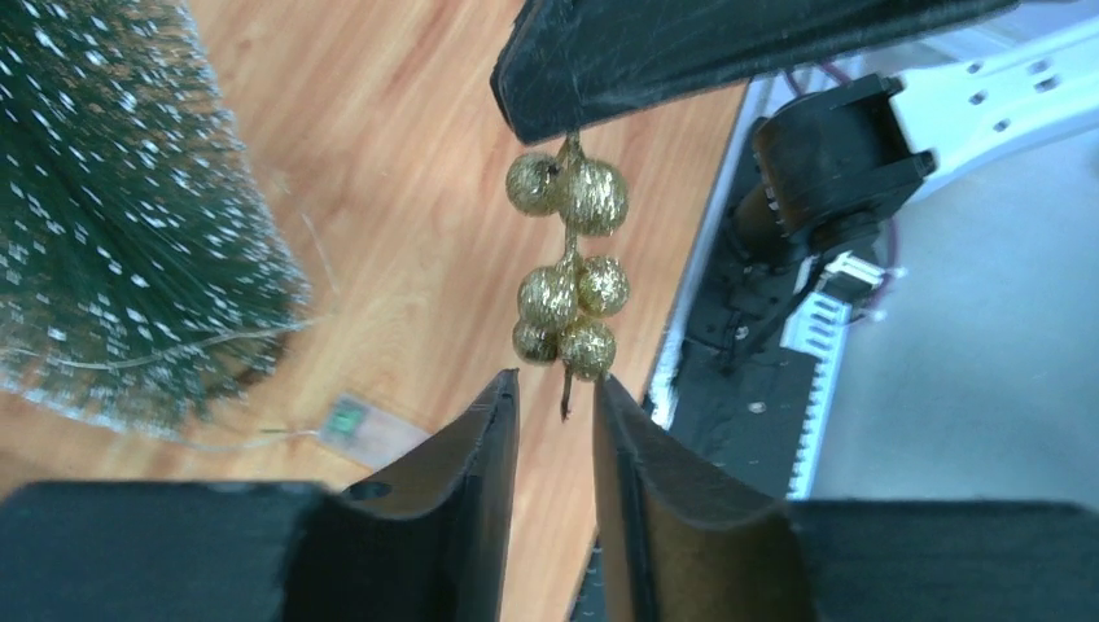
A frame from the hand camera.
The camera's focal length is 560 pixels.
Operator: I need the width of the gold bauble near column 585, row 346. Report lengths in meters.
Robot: 0.013 m.
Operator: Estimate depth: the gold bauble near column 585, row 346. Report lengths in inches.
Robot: 4.7 in.
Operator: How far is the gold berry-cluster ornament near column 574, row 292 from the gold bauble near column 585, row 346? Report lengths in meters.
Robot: 0.012 m.
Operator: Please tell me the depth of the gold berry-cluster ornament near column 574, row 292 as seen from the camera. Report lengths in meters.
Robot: 0.117 m.
